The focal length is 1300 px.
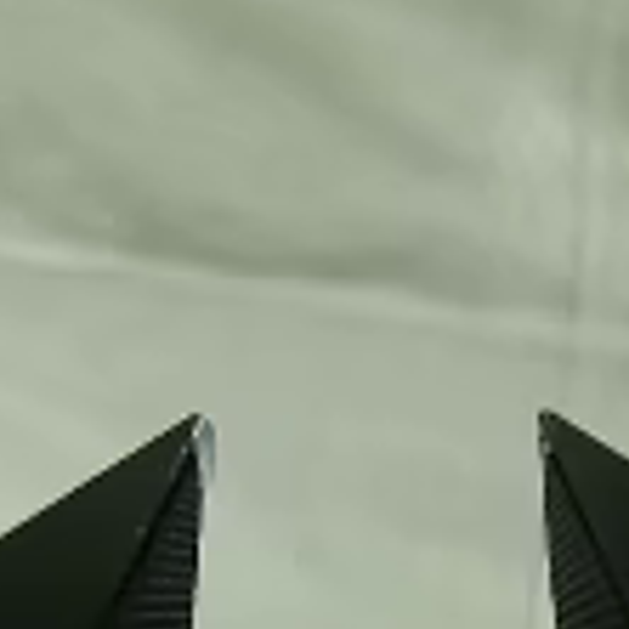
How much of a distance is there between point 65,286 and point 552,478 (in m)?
0.139

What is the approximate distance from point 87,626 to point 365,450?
146mm

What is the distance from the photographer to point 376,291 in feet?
0.803

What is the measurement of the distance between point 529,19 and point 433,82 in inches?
0.78

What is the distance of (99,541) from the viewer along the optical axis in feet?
0.423

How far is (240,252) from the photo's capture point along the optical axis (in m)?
0.249

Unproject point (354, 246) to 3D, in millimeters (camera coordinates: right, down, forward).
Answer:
(7, -13, 241)

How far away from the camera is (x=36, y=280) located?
0.267m

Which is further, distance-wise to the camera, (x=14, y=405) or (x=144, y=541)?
(x=14, y=405)

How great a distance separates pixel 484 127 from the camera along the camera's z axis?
0.223 metres

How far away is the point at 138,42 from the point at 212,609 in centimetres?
13.2

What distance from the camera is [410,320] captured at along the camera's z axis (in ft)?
0.805

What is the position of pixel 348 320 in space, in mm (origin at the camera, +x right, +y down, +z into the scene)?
(7, 1, 249)

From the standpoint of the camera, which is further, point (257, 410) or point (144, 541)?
point (257, 410)

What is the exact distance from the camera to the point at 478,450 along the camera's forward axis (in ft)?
0.835

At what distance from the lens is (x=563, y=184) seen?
22.4 cm

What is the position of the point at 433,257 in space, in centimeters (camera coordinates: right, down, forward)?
(2.2, -1.0, 23.8)

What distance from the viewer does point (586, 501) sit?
139 millimetres

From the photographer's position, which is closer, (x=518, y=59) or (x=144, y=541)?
(x=144, y=541)

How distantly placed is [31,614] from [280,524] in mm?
166
